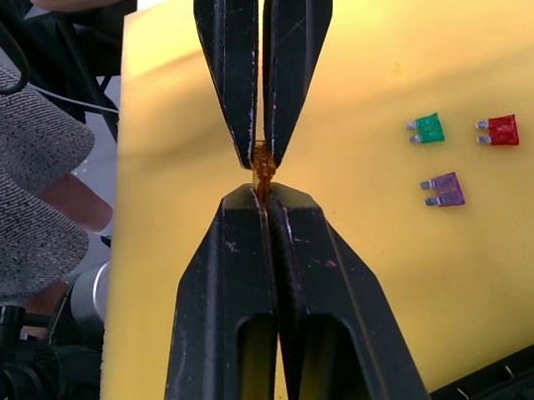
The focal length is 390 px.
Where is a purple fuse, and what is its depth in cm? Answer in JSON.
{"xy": [443, 190], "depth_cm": 20.7}
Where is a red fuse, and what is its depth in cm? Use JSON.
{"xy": [501, 130], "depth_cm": 21.5}
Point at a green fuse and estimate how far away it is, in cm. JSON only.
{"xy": [427, 128], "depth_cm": 23.1}
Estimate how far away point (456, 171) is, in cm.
22.0
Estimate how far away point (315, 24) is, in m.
0.093
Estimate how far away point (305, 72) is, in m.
0.093
